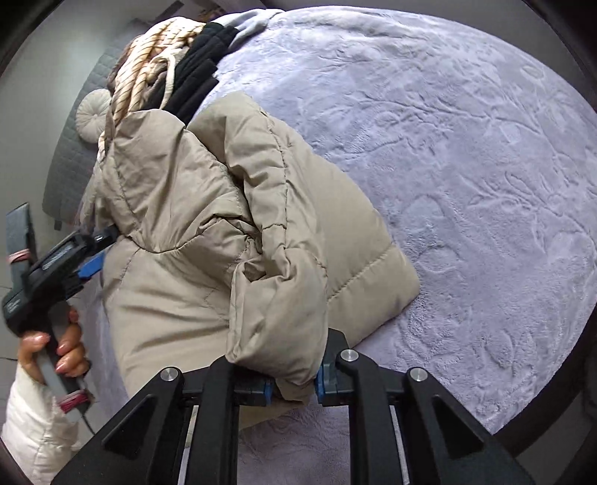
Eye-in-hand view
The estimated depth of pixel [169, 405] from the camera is 4.5 cm.
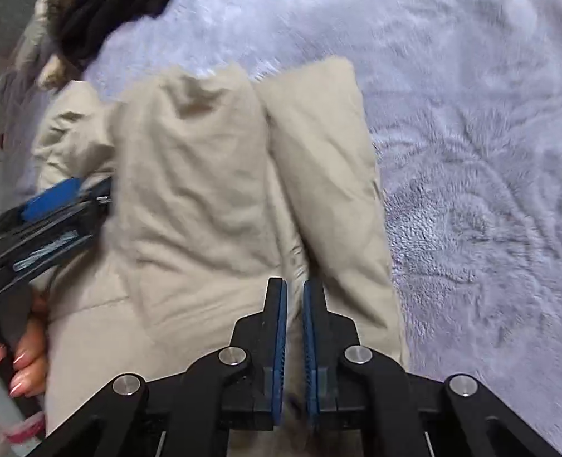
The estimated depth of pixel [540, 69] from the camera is 12.4 cm.
